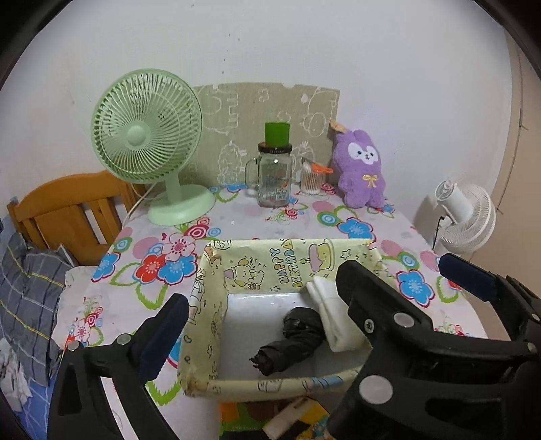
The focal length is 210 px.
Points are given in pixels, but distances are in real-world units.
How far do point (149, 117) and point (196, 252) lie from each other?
0.246 meters

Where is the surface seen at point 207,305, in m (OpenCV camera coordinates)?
(-0.062, 0.066, 0.184)

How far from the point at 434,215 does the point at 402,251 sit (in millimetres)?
633

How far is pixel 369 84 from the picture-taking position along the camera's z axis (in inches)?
16.53

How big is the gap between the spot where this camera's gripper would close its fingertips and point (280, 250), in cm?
10.3

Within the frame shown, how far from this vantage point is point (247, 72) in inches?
15.29

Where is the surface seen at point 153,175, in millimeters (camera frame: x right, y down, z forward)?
(-220, -112, 326)

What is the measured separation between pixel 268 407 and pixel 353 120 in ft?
2.092

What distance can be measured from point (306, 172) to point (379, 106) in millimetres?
317

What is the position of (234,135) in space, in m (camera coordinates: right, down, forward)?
(-0.100, -0.263, 0.492)

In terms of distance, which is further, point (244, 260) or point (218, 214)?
point (218, 214)

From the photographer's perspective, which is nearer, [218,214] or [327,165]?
[218,214]

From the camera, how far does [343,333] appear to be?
0.173 m

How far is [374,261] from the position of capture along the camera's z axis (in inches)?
8.44

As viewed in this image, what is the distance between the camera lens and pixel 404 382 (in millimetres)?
35

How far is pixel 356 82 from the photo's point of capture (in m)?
0.417

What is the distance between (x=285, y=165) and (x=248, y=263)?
0.256m

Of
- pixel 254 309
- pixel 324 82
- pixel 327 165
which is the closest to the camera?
pixel 254 309

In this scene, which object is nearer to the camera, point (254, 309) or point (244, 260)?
point (244, 260)

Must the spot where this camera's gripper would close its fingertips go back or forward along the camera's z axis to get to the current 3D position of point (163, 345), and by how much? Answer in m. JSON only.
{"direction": "back", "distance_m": 0.055}

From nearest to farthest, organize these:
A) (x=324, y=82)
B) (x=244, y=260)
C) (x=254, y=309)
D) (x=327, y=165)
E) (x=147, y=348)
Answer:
(x=147, y=348), (x=244, y=260), (x=254, y=309), (x=324, y=82), (x=327, y=165)

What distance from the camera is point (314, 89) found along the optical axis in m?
0.432

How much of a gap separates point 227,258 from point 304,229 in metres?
0.217

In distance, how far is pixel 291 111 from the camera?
0.467 metres

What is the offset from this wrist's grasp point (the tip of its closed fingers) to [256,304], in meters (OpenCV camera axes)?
(-0.021, 0.054, 0.131)

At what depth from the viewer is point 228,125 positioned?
47.1 centimetres

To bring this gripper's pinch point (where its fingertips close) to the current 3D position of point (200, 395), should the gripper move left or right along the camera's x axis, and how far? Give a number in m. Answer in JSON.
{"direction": "left", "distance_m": 0.048}
